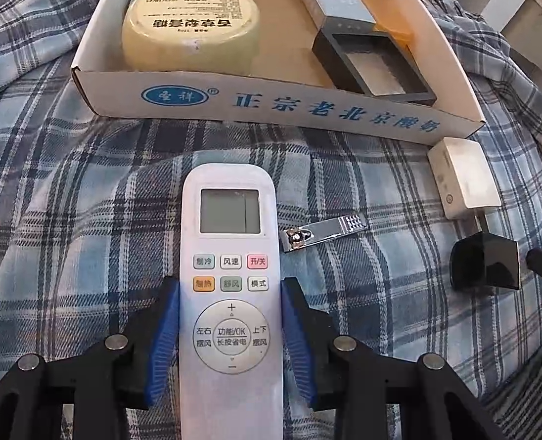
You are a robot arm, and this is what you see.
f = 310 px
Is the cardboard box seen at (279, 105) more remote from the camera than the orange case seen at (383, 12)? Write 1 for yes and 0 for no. 0
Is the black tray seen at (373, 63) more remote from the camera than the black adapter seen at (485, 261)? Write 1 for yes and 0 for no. 1
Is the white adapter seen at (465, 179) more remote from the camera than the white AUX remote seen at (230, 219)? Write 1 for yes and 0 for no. 1
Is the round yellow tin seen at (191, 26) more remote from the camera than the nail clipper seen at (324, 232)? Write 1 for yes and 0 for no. 0
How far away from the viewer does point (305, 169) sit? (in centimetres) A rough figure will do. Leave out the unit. 15
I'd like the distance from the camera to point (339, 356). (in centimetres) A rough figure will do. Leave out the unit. 7
